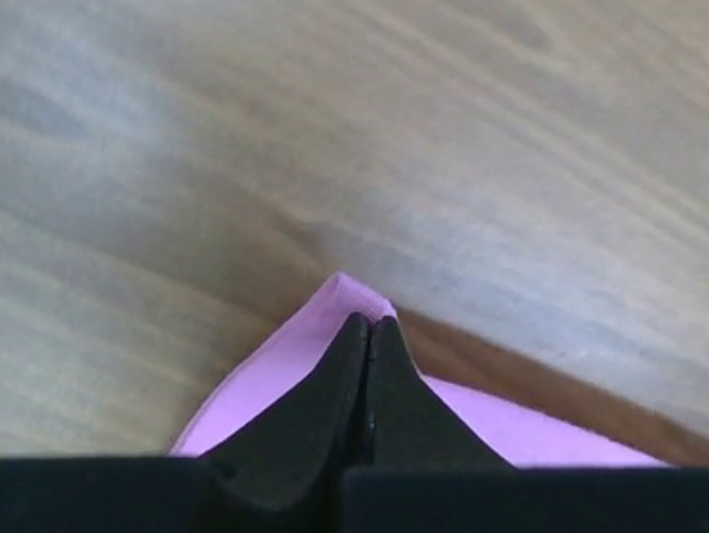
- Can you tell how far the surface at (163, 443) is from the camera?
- 190 millimeters from the camera.
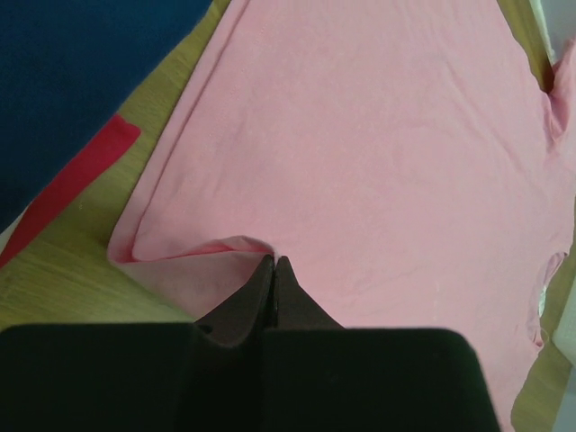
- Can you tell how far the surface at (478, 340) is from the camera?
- 447 millimeters from the camera.
